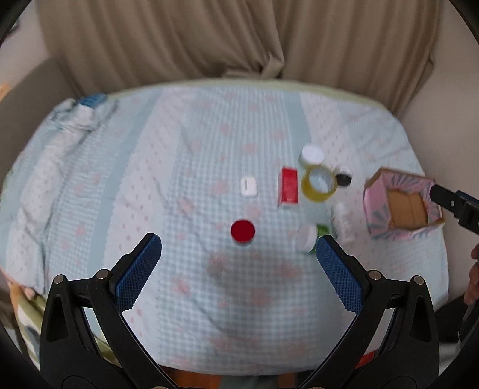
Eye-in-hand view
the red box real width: 50 millimetres.
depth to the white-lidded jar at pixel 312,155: 508 millimetres.
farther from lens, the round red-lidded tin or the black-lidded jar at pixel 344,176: The black-lidded jar.
